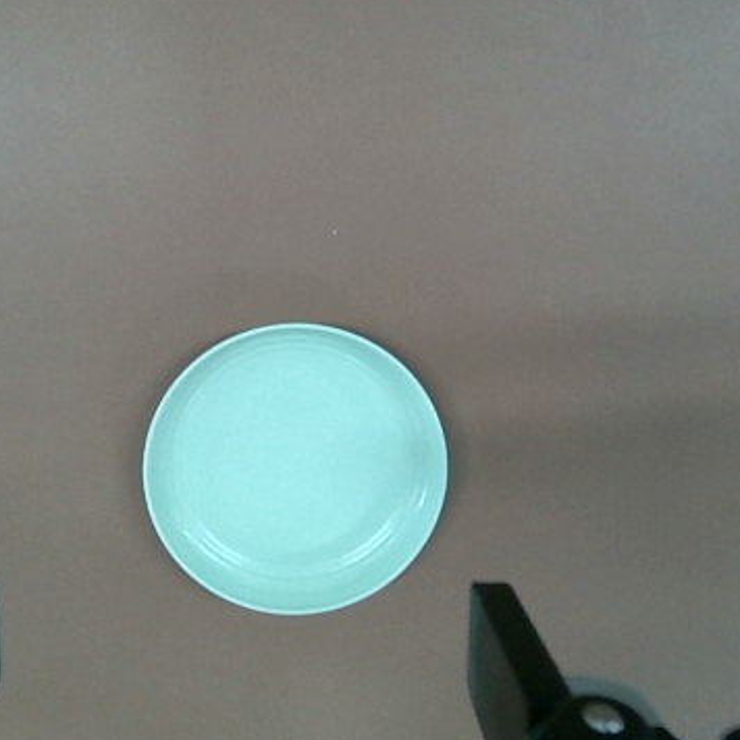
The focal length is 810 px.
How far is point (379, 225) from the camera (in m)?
0.522
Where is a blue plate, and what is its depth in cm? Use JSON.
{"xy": [296, 447], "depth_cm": 54.2}
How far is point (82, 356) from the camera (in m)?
0.534
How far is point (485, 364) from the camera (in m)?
0.537
